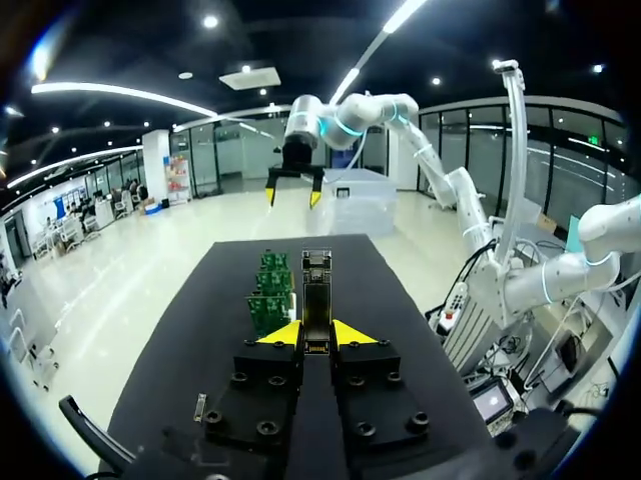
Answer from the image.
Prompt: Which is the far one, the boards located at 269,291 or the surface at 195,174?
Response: the surface at 195,174

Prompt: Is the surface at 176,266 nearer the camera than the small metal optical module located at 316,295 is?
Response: no

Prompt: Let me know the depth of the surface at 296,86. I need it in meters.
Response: 3.576 m

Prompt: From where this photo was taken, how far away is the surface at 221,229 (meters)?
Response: 3.145 m

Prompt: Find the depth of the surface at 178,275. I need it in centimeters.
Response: 196.9 cm

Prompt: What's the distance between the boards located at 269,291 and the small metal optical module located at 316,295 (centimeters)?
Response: 31.1 cm

